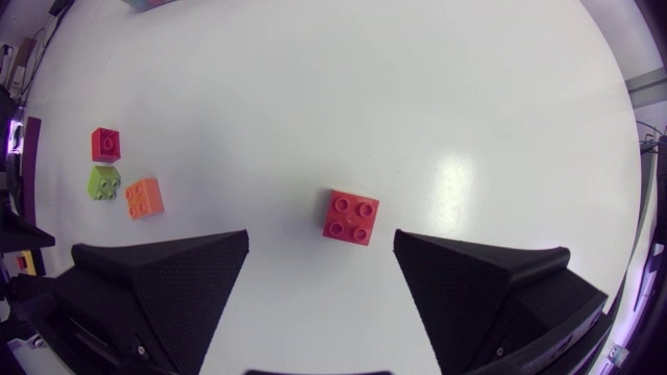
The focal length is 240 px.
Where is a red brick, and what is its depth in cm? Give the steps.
Pixel: (350, 217)
Edges: (327, 213), (373, 223)
Apparent size = √((373 - 327)² + (223 - 213)²) = 47 px
True size ≈ 3.2 cm
Distance = focal length · true size / apparent size = 240 · 3.2 / 47 = 16.3 cm
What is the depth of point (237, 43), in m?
0.18
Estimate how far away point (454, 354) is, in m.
0.05
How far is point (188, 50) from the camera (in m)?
0.18
